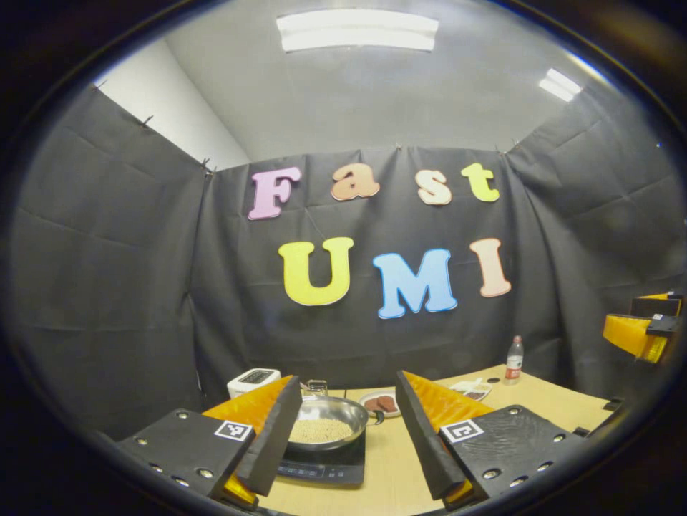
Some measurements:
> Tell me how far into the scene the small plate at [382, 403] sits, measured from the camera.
26.0 inches
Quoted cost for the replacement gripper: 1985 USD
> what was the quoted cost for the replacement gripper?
The quoted cost was 1985 USD.
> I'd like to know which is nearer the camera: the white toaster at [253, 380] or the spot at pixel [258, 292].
the white toaster at [253, 380]
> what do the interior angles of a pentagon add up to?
They add up to 540 degrees.
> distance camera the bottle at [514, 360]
22.3 inches
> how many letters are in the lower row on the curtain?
There are three letters in the lower row.
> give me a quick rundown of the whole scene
A fisheye view shows a light wooden table with cooking gear and food on it, enclosed by black curtains. Colorful letters are stuck on the back curtain, and a gripper with orange and black fingers reaches in from the bottom. There's a lit ceiling light overhead.
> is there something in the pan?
Yes, there's a pale, grainy-looking food in it.
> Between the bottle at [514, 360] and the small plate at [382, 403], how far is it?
20.3 inches
